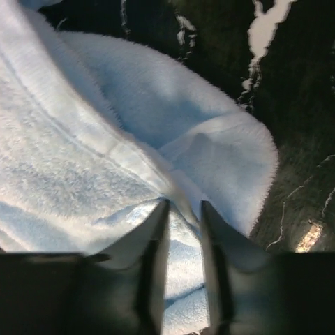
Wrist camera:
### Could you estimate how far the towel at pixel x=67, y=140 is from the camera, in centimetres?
15.4

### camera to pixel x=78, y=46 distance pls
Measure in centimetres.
14.1

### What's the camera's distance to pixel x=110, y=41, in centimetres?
14.1

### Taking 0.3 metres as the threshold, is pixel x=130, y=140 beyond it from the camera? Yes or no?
No.

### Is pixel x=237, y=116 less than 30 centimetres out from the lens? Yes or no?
Yes.

